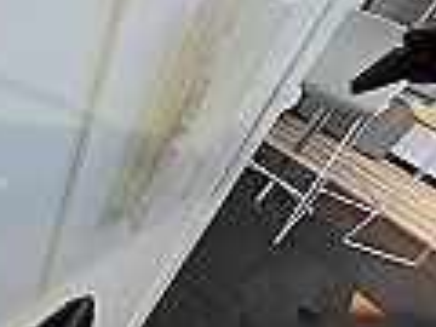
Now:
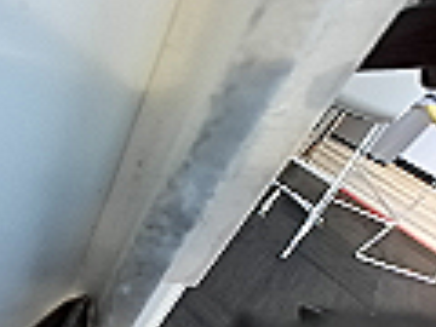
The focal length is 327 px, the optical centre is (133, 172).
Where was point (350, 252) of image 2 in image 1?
[337, 238]
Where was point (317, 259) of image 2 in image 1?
[307, 245]
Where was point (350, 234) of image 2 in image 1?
[339, 222]
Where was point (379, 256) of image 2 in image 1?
[365, 241]
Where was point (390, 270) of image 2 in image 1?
[377, 255]
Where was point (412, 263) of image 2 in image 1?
[397, 248]
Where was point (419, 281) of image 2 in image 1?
[405, 266]
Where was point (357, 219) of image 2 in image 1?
[345, 208]
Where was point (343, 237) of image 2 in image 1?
[331, 225]
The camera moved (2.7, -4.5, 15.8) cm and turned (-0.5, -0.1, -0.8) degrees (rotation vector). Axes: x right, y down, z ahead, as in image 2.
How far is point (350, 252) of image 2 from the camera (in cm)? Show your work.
Match in image 1: (337, 238)
Lens distortion: small
With the camera's turn undone = (337, 238) rotated by (0.5, 0.1, 0.8) degrees = (337, 238)
Shift in y = 238 - 252 = -14 px
Pixels from centre = 238 - 172 = 66 px
Depth = (focal length * move down - pixels from centre * move ahead) / shift = (327 * (-4.5) - 66 * 15.8) / (-14) = (-1471.5 - 1042.8) / (-14) = -2514.3 / (-14) = 179.6 cm
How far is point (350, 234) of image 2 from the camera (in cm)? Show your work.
Match in image 1: (339, 222)
Lens distortion: small
With the camera's turn undone = (339, 222) rotated by (0.5, 0.1, 0.8) degrees = (339, 222)
Shift in y = 222 - 234 = -12 px
Pixels from centre = 222 - 172 = 50 px
Depth = (focal length * move down - pixels from centre * move ahead) / shift = (327 * (-4.5) - 50 * 15.8) / (-12) = (-1471.5 - 790) / (-12) = -2261.5 / (-12) = 188.5 cm
